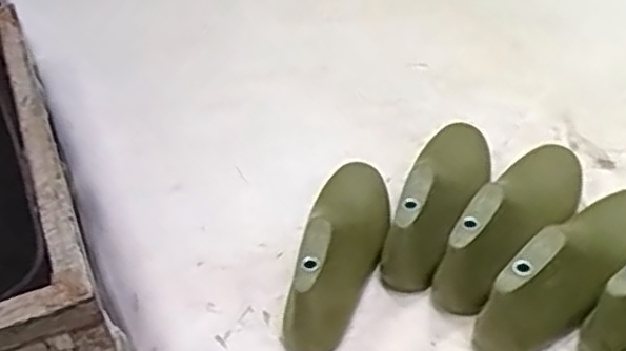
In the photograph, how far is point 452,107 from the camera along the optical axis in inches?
36.81

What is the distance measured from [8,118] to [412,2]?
0.674 meters

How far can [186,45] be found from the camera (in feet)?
3.407

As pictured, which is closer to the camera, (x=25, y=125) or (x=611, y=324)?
(x=611, y=324)

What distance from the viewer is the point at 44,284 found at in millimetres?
588

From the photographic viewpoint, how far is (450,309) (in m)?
0.670

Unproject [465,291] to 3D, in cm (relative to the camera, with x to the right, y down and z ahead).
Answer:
(13.9, 10.7, 66.6)

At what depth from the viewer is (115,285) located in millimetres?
732

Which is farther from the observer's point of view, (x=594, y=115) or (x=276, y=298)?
(x=594, y=115)

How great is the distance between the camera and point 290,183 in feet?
2.810

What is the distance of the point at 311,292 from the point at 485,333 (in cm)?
14.9

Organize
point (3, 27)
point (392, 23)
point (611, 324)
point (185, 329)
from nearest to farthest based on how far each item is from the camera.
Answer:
point (611, 324), point (185, 329), point (3, 27), point (392, 23)

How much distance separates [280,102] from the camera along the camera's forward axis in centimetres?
95.7

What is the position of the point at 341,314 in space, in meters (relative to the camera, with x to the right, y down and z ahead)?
(0.025, 0.127, 0.648)

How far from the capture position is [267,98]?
962mm

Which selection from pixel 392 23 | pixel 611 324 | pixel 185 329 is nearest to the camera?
pixel 611 324

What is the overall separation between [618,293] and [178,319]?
38.6 centimetres

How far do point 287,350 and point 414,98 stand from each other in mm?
444

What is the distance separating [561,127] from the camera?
88.2 centimetres

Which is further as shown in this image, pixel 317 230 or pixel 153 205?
pixel 153 205

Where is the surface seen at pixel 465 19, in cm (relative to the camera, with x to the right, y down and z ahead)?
(22.9, -23.6, 111.2)

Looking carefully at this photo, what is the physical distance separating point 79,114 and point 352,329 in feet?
1.656

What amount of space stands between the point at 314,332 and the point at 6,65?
1.699 ft
